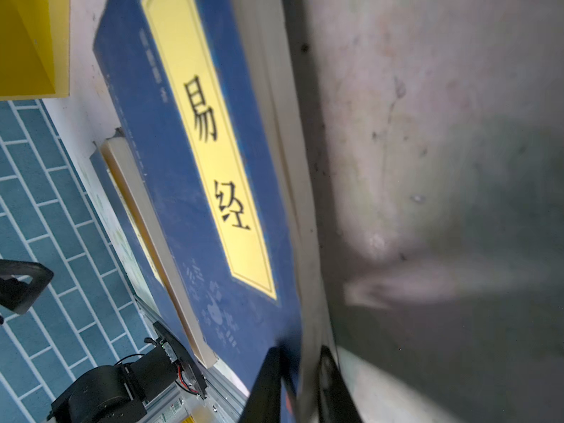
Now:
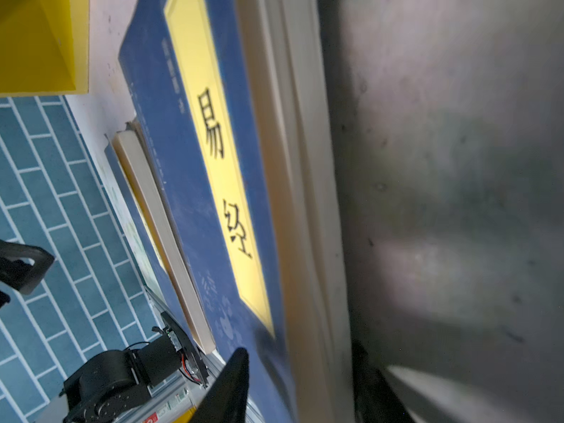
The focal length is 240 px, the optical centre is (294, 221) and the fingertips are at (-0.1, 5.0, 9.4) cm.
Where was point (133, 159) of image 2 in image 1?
[122, 164]
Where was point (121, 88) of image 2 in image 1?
[103, 87]
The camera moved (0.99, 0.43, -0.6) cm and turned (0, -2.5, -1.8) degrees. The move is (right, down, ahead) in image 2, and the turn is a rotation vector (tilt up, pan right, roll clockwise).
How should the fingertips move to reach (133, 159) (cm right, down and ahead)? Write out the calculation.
In image 1: (122, 164)
Lens distortion: small
With the camera's turn undone = (122, 164) rotated by (0, 2.5, 1.8) degrees = (139, 161)
Parallax in x = 139 − 133 = 6 px, too small to triangulate
Depth ≈ 17.0 cm
Right of the camera ≈ -11.5 cm
Down from the camera ≈ -4.1 cm
Offset = (right, down, depth) − fingertips = (-11.5, -4.1, 17.0) − (-0.1, 5.0, 9.4) = (-11.4, -9.1, 7.6) cm
Would closing now pinch that exact spot? no
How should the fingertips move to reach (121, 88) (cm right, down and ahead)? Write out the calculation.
In image 1: (103, 87)
Lens distortion: small
With the camera's turn undone = (103, 87) rotated by (0, 2.5, 1.8) degrees = (124, 86)
Parallax in x = 124 − 121 = 3 px, too small to triangulate
Depth ≈ 20.5 cm
Right of the camera ≈ -14.9 cm
Down from the camera ≈ -10.7 cm
Offset = (right, down, depth) − fingertips = (-14.9, -10.7, 20.5) − (-0.1, 5.0, 9.4) = (-14.8, -15.7, 11.1) cm
Would closing now pinch that exact spot? no
